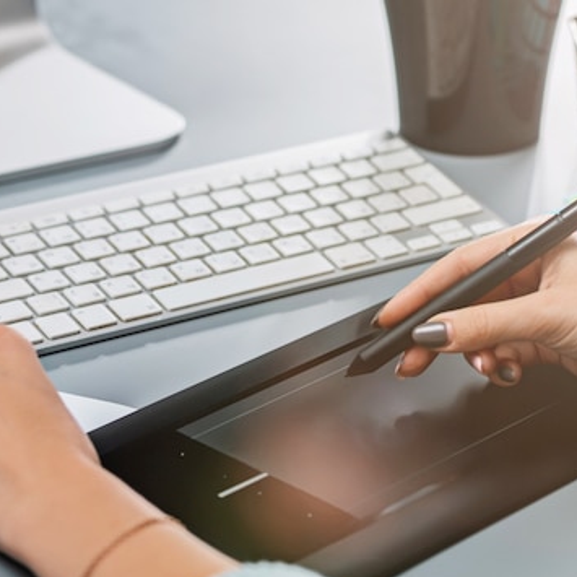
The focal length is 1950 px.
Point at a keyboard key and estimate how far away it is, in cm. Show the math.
Location: (244, 281)
Edges: (158, 299), (329, 262)
Apparent span = √((329 - 158)² + (299 - 262)²) = 175 px
Physical span ≈ 8.2 cm
Distance from the camera = focal length × physical span / apparent span = 1950 × 8.2 / 175 = 91.4 cm
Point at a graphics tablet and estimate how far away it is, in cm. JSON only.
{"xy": [364, 454], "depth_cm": 80.2}
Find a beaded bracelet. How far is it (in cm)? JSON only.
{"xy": [90, 571], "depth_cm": 73.4}
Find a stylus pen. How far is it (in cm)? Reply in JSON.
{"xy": [493, 273], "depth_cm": 86.2}
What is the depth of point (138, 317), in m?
0.894
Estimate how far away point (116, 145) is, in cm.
104.1
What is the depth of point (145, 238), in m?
0.940
